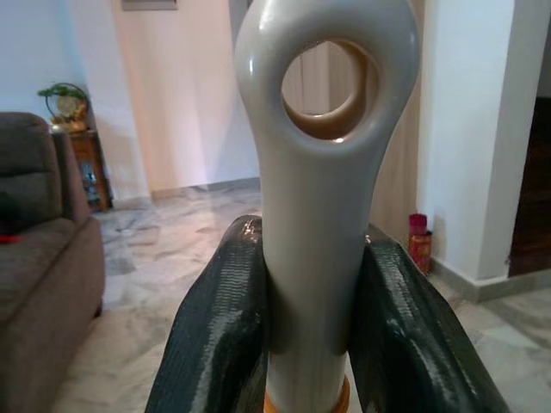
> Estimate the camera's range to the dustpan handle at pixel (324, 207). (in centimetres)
6 centimetres
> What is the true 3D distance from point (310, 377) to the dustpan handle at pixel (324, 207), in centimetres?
5 centimetres
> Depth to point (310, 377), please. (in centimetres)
8 centimetres
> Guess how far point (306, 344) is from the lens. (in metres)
0.08 metres
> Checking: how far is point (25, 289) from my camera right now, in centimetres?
89 centimetres
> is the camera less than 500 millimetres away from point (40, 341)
nope
